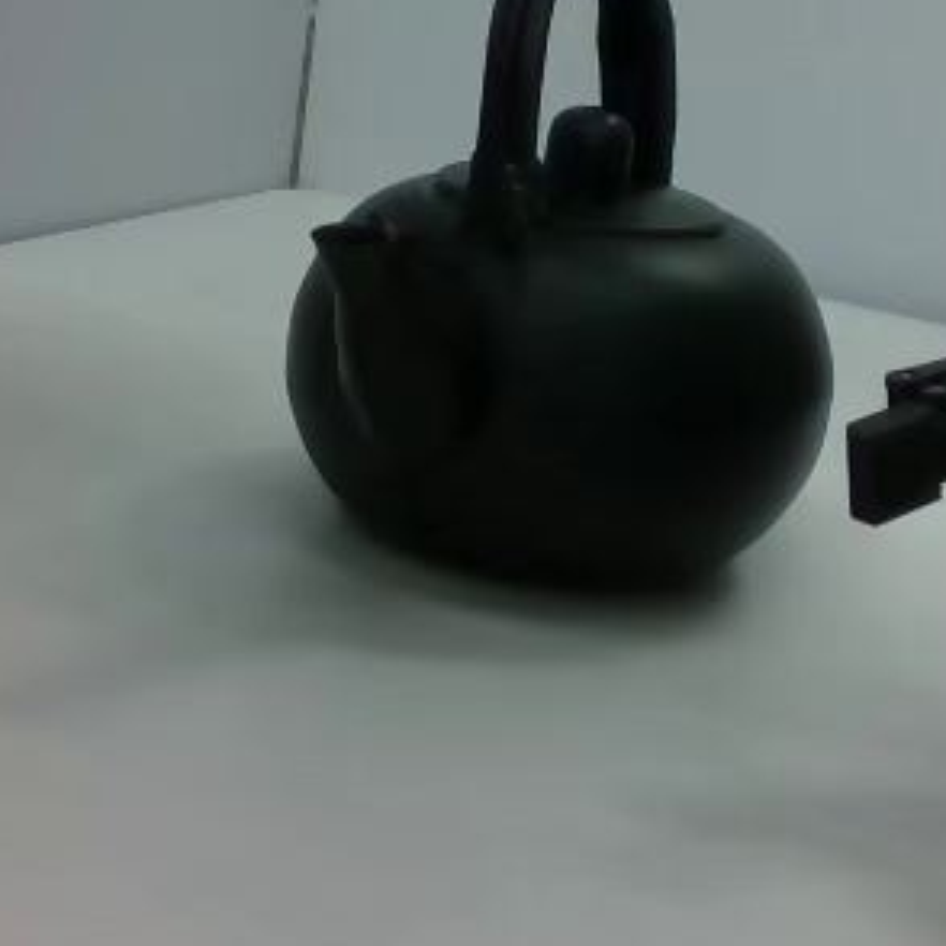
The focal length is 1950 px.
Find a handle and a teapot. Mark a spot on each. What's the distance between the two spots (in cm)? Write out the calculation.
Handle: pixel (635, 40), depth ≈ 48.9 cm
Teapot: pixel (561, 368), depth ≈ 42.9 cm
Offset across the image ≈ 8.5 cm
Depth offset = 48.9 − 42.9 = 6.0 cm
Total distance = √(offset across the image² + depth offset²) = √(8.5² + 6.0²) = 10.4 cm
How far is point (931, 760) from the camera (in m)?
0.398
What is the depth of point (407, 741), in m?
0.377
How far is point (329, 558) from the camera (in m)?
0.467
